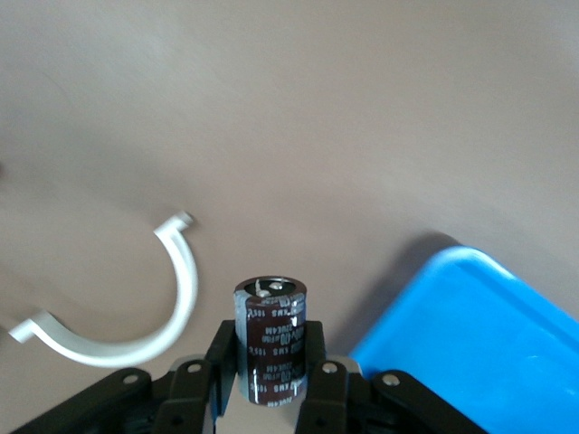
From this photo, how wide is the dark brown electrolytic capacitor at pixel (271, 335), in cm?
approximately 2.7 centimetres
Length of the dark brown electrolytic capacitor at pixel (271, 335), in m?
approximately 0.052 metres
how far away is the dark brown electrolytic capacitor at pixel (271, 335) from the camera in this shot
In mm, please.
approximately 135 millimetres
